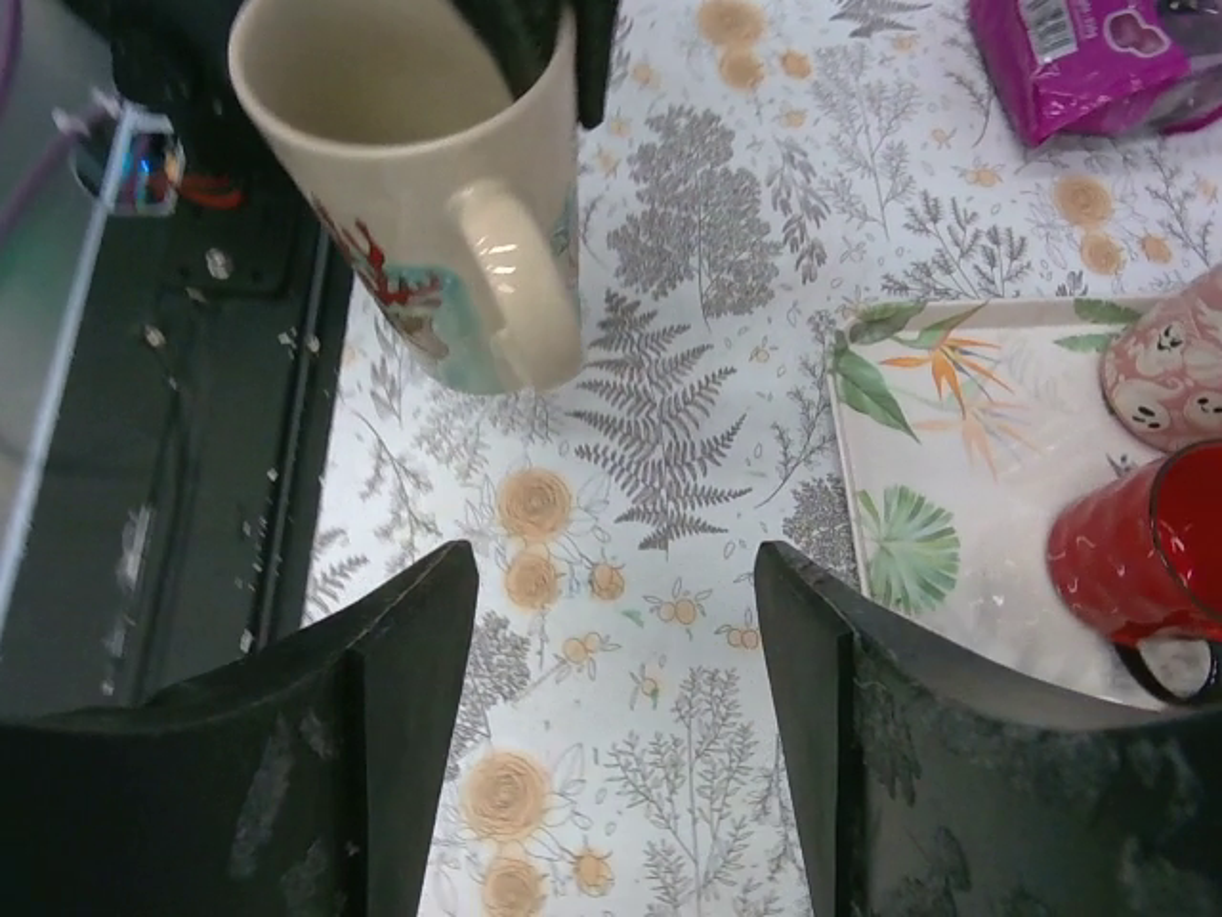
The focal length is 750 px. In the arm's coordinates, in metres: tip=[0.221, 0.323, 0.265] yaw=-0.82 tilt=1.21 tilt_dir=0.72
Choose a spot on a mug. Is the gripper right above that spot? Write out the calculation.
Mug: pixel (440, 180)
Where the gripper would land: (580, 668)
Error right in the image: about -0.042 m
Error up in the image: about 0.102 m
Image right, in the arm's axes = (cos(yaw), sin(yaw)) = (cos(-0.82), sin(-0.82)) = (0.682, -0.731)
Image up, in the arm's axes = (-sin(yaw), cos(yaw)) = (0.731, 0.682)
Move = error right * image right + error up * image up = -0.042 * (0.682, -0.731) + 0.102 * (0.731, 0.682) = (0.046, 0.100) m
Target = tip + move = (0.221, 0.323) + (0.046, 0.100) = (0.267, 0.423) m
Distance to move = sqrt(0.046^2 + 0.100^2) = 0.110 m
Lined up (within 0.02 m)? 0.110 >= 0.02, so no
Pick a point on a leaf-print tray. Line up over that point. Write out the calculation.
Leaf-print tray: pixel (974, 421)
Where the gripper would land: (580, 668)
Error right in the image: about 0.227 m
Error up in the image: about 0.137 m
Image right, in the arm's axes = (cos(yaw), sin(yaw)) = (cos(-0.82), sin(-0.82)) = (0.682, -0.731)
Image up, in the arm's axes = (-sin(yaw), cos(yaw)) = (0.731, 0.682)
Move = error right * image right + error up * image up = 0.227 * (0.682, -0.731) + 0.137 * (0.731, 0.682) = (0.255, -0.073) m
Target = tip + move = (0.221, 0.323) + (0.255, -0.073) = (0.476, 0.250) m
Distance to move = sqrt(0.255^2 + (-0.073)^2) = 0.265 m
Lined up before moving (within 0.02 m)? 0.265 >= 0.02, so no
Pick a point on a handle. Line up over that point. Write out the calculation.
Handle: pixel (537, 335)
Where the gripper would land: (580, 668)
Error right in the image: about -0.016 m
Error up in the image: about 0.065 m
Image right, in the arm's axes = (cos(yaw), sin(yaw)) = (cos(-0.82), sin(-0.82)) = (0.682, -0.731)
Image up, in the arm's axes = (-sin(yaw), cos(yaw)) = (0.731, 0.682)
Move = error right * image right + error up * image up = -0.016 * (0.682, -0.731) + 0.065 * (0.731, 0.682) = (0.037, 0.056) m
Target = tip + move = (0.221, 0.323) + (0.037, 0.056) = (0.258, 0.379) m
Distance to move = sqrt(0.037^2 + 0.056^2) = 0.067 m
Lined up before moving (within 0.02 m)? 0.067 >= 0.02, so no
